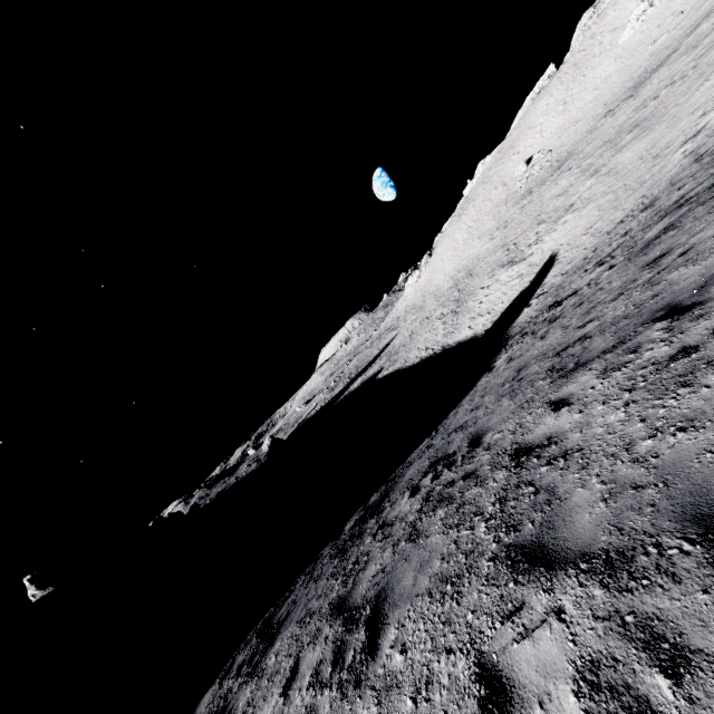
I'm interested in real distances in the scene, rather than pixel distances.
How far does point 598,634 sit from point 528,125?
8081 centimetres

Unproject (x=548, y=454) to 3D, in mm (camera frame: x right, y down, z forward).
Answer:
(2508, 1280, 4680)

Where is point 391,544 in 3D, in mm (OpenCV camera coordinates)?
(625, 3451, 6555)

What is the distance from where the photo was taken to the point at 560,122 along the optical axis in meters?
54.9

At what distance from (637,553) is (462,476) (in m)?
4.15

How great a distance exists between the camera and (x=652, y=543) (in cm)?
247

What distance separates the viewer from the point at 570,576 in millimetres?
2787

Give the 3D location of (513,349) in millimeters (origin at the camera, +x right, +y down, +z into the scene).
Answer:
(7375, -341, 16797)

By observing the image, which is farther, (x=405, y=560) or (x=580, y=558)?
(x=405, y=560)

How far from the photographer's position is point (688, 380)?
354 cm

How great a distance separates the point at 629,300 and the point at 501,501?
5352 mm

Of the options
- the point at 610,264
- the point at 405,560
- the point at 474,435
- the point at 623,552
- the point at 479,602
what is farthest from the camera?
the point at 610,264

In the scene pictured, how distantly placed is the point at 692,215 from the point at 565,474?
832cm

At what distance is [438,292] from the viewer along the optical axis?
66.6m

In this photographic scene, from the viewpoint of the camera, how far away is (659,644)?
6.56ft

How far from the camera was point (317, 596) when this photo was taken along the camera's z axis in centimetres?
750

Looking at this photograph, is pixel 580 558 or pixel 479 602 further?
pixel 479 602

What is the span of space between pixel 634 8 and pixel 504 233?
3555cm

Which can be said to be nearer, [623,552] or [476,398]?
[623,552]

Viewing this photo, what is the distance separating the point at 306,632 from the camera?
246 inches

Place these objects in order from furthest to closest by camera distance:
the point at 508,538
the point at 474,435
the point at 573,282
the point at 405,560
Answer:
the point at 573,282 > the point at 474,435 > the point at 405,560 > the point at 508,538

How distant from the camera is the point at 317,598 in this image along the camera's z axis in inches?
290

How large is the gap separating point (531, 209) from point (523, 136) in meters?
30.0
